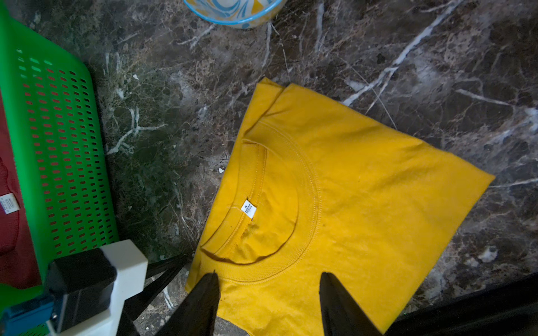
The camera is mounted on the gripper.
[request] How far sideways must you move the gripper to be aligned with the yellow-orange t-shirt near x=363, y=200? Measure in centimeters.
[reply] Right by 9 centimeters
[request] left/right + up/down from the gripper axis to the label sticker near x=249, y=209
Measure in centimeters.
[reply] Left by 2 centimeters, then down by 4 centimeters
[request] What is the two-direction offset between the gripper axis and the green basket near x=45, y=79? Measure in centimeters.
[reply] Left by 23 centimeters, then up by 8 centimeters
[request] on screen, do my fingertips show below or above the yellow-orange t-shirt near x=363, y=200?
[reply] Below
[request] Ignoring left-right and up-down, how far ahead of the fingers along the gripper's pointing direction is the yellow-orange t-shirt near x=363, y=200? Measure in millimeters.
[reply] Roughly 94 millimeters
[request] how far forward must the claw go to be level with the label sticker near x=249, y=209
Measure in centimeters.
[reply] Roughly 11 centimeters
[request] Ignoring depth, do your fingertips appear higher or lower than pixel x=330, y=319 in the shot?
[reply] Higher
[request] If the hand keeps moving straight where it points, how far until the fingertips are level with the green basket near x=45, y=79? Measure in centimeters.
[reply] Roughly 15 centimeters
